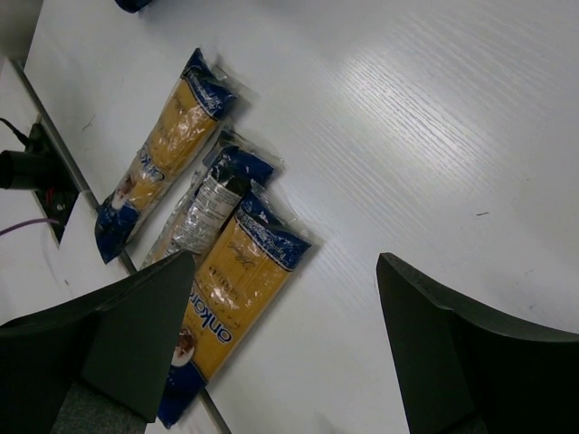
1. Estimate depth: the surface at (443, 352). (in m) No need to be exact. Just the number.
0.08
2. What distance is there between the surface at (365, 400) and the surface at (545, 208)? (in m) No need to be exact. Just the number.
0.20
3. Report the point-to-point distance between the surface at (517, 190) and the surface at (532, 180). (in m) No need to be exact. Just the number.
0.01
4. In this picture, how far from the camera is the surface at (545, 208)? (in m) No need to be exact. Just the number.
0.22
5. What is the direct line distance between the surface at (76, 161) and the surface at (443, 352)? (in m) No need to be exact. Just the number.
0.63
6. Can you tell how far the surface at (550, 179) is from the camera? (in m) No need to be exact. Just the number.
0.22
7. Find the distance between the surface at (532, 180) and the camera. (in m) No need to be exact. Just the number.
0.23
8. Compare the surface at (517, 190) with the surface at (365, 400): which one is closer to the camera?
surface at (517, 190)
